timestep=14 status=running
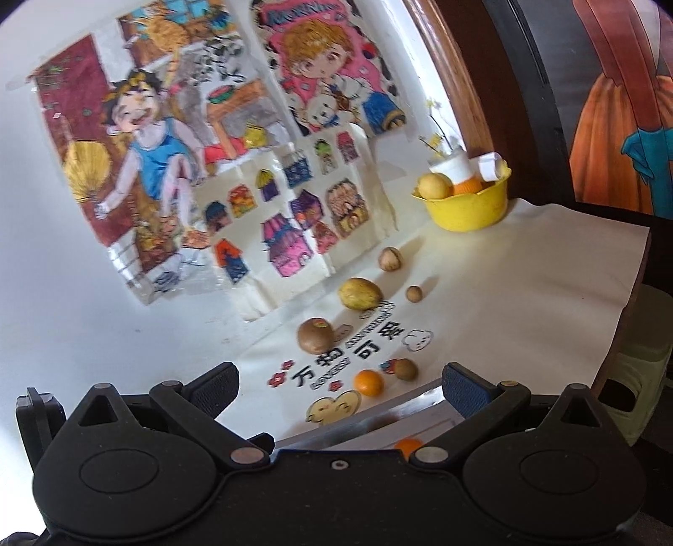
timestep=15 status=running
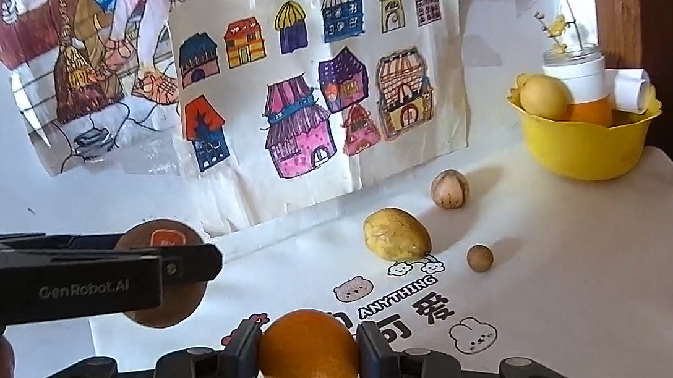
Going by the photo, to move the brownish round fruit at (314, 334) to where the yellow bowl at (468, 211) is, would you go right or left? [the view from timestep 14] right
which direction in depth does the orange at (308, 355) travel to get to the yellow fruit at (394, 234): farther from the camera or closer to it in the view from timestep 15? farther
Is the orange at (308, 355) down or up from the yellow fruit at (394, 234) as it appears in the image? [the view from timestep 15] down
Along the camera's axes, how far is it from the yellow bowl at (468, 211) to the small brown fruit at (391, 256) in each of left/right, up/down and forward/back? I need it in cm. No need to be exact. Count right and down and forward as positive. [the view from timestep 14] [-14, +8, +4]
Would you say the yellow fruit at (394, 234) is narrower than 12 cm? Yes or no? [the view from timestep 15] Yes.
